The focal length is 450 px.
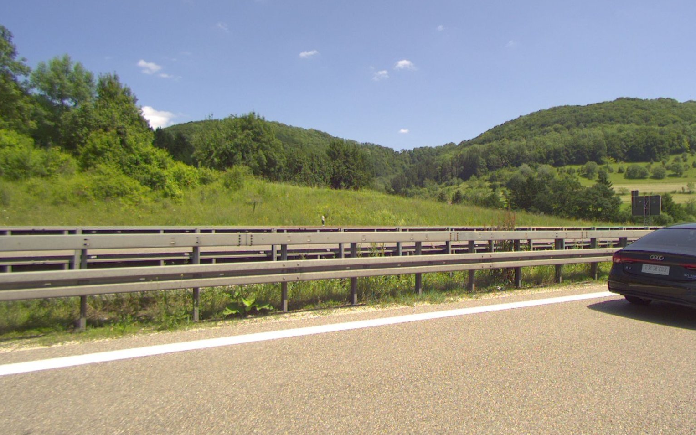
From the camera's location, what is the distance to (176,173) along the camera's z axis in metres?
31.4

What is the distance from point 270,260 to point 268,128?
52.8 meters

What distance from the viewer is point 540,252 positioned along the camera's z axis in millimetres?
9492

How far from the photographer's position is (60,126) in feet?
140

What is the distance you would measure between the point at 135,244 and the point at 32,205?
78.2 ft

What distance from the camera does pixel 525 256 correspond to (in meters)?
9.24

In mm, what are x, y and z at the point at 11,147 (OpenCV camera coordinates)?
(-20107, -4081, 28079)

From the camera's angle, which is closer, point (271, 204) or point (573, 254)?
point (573, 254)

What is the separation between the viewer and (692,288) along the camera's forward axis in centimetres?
564

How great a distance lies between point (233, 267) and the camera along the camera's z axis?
6480mm

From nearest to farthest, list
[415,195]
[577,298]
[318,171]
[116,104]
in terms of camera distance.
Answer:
[577,298], [415,195], [116,104], [318,171]

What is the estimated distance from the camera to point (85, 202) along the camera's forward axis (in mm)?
26939

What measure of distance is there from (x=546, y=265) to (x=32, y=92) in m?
54.0

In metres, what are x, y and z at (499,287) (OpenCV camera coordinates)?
(3.13, 1.39, 9.12)

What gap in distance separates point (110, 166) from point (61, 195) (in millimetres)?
3569

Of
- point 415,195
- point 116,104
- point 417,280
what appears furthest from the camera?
point 116,104

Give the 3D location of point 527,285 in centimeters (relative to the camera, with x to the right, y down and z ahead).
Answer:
(374, 136, 916)

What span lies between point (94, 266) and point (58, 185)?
2374 centimetres

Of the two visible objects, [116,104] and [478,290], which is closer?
[478,290]

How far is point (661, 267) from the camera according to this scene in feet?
19.1

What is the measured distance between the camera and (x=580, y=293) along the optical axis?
7946 mm

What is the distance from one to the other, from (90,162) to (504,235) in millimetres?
29707

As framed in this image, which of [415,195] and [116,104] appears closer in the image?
[415,195]
